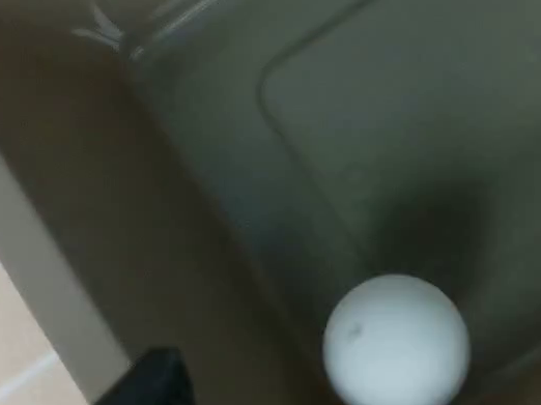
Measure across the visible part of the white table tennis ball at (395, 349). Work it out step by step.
Actual size ≈ 4.3 cm
Edges: (323, 349), (468, 349)
Apparent size = 468 - 323 = 145 px
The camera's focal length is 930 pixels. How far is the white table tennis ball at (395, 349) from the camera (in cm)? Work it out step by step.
Distance = focal length · actual size / apparent size = 930 · 4.3 / 145 = 27.6 cm
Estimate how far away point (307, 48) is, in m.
0.32
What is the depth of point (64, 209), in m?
0.24
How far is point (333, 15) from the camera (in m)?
0.32
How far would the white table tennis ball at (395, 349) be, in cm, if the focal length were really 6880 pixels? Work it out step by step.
Distance = focal length · actual size / apparent size = 6880 · 4.3 / 145 = 204.0 cm
